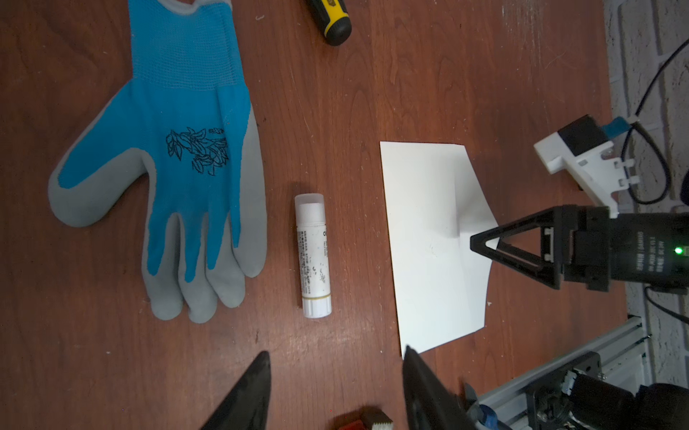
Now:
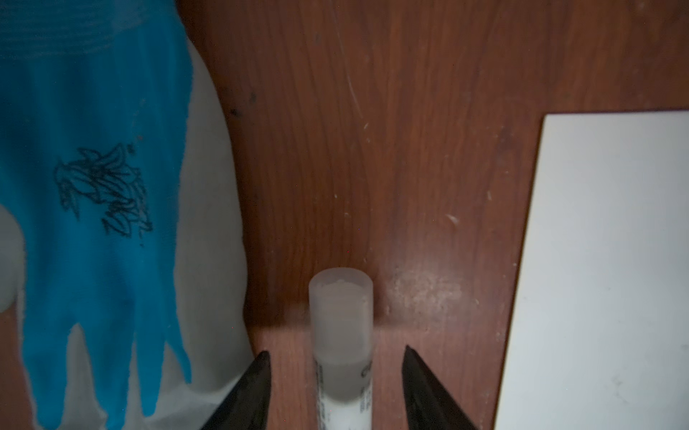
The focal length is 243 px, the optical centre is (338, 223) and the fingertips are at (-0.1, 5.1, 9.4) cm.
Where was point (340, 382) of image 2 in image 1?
[313, 239]
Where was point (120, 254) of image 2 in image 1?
[197, 181]
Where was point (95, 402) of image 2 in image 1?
[181, 258]
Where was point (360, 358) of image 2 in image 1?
[321, 228]
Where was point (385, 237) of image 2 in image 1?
[324, 184]
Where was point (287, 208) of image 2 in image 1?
[279, 168]
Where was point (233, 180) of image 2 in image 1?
[259, 150]
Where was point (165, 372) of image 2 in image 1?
[223, 240]
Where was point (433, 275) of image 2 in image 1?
[345, 201]
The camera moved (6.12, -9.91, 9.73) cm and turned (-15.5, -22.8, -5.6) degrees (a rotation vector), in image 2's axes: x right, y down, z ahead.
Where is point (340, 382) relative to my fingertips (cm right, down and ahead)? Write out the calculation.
Same point in image 1: (313, 239)
Lens distortion: small
Without the rotation = (313, 239) rotated by (15.5, 22.8, 5.6) degrees = (415, 173)
Parallax in y = 173 - 382 = -209 px
Pixels from centre = 173 - 223 = -50 px
Depth = (focal length · move down - pixels from centre · move ahead) / parallax = (243 · (-9.91) - (-50) · 9.73) / (-209) = (-2408.13 - (-486.5)) / (-209) = -1921.63 / (-209) = 9.2 cm
Right of the camera ≈ 0.1 cm
Down from the camera ≈ 5.6 cm
Offset = (right, down, depth) - fingertips = (0.1, 5.6, 9.2) - (-0.1, 5.1, 9.4) = (0.2, 0.5, -0.2) cm
Between the fingers? yes
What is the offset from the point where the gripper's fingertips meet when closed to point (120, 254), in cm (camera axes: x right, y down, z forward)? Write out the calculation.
Same point in image 1: (197, 181)
Lens distortion: small
Without the rotation = (197, 181) rotated by (15.5, 22.8, 5.6) degrees = (308, 109)
Parallax in x = 308 - 120 = 188 px
Pixels from centre = 308 - 338 = -30 px
Depth = (focal length · move right - pixels from centre · move ahead) / parallax = (243 · 6.12 - (-30) · 9.73) / 188 = (1487.16 - (-291.9)) / 188 = 1779.06 / 188 = 9.5 cm
Right of the camera = (x - centre x) · depth / focal length = (120 - 338) · 9.5 / 243 = -8.5 cm
Down from the camera = (y - centre y) · depth / focal length = (254 - 223) · 9.5 / 243 = 1.2 cm
Offset = (right, down, depth) - fingertips = (-8.5, 1.2, 9.5) - (-0.1, 5.1, 9.4) = (-8.4, -3.9, 0.1) cm
Between the fingers? no
